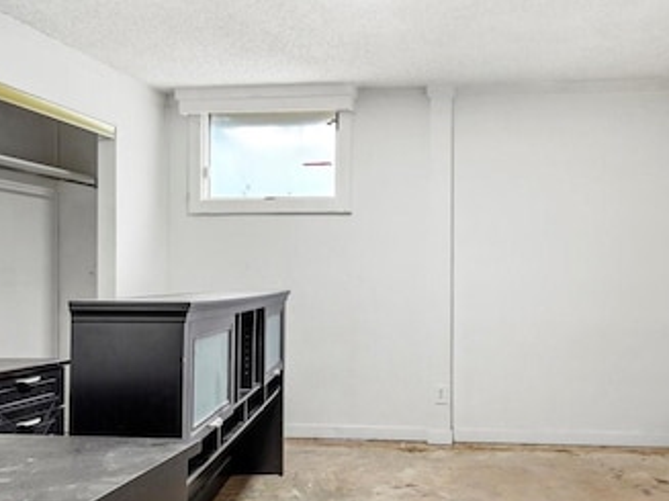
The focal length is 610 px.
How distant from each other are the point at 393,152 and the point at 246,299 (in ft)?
6.64

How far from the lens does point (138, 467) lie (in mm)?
1271

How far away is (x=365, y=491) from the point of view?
11.3 ft

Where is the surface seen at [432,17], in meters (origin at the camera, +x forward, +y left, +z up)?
(3.23, -0.53, 1.23)

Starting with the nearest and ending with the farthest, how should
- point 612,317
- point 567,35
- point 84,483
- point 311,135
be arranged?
point 84,483 → point 567,35 → point 612,317 → point 311,135

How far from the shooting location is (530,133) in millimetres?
4284

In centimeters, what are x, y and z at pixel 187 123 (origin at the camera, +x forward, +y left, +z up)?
(504, 107, 97)

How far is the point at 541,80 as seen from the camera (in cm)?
416

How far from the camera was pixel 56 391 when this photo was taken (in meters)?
3.14

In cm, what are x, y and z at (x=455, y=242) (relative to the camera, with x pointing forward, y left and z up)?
(441, -90, 6)

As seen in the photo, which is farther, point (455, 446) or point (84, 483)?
point (455, 446)

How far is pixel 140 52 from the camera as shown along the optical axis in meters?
4.09

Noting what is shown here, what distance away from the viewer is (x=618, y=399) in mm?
4029

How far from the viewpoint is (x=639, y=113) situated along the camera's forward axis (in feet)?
13.3

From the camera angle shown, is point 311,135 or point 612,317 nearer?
point 612,317

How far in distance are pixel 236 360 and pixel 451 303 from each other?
1.84 meters

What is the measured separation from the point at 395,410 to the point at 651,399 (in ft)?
6.11

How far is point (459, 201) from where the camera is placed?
4.42m

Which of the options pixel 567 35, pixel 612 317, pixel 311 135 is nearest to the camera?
pixel 567 35

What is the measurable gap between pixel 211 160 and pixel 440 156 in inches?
71.6

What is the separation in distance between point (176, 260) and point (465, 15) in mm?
2981

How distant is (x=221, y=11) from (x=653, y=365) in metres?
3.52

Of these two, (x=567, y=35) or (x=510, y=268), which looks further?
(x=510, y=268)
